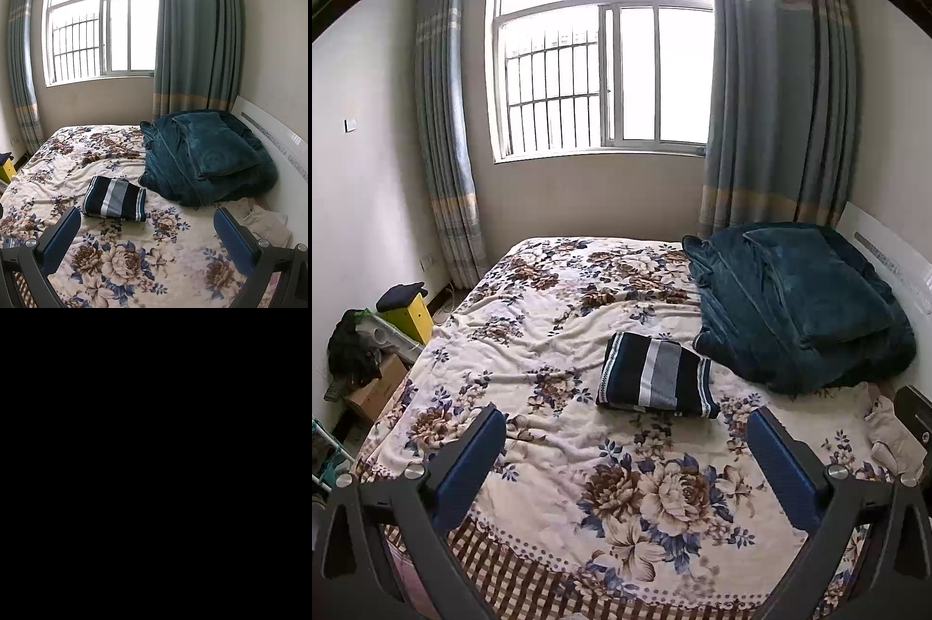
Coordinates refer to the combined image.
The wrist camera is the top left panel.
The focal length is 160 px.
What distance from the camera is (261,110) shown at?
3.761 ft

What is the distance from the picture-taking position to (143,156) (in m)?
1.282

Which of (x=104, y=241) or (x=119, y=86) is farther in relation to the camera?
(x=119, y=86)

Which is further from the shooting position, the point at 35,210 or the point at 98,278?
the point at 35,210

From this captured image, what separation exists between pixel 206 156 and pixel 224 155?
0.390 ft

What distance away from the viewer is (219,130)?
3.546 feet

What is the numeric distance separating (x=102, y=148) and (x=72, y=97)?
104.7 centimetres

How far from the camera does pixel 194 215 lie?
84.9 cm

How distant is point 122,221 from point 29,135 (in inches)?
84.35

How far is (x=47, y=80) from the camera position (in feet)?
5.672

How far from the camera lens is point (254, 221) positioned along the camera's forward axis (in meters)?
0.729

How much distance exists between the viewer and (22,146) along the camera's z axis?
76.99 inches

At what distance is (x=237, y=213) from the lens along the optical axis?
0.853 meters

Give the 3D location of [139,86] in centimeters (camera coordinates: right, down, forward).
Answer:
(-16.1, -79.2, 176.3)

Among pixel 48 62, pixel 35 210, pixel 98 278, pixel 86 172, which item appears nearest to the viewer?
pixel 98 278

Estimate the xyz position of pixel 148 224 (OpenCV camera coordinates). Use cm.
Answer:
(-3.0, 37.5, 79.5)

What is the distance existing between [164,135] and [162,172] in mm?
346

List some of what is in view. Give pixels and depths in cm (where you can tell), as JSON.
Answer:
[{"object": "headboard", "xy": [304, 162]}, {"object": "beige cloth", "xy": [265, 224], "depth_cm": 69.3}, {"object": "striped garment", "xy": [115, 199], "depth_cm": 83.0}]
